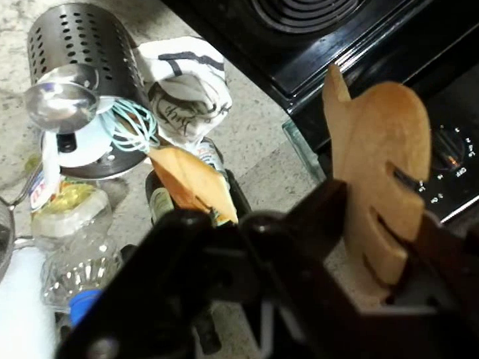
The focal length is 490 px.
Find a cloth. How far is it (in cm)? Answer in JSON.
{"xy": [187, 86], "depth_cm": 67.0}
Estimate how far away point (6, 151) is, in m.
0.689
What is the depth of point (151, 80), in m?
0.648
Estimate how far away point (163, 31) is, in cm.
64.0
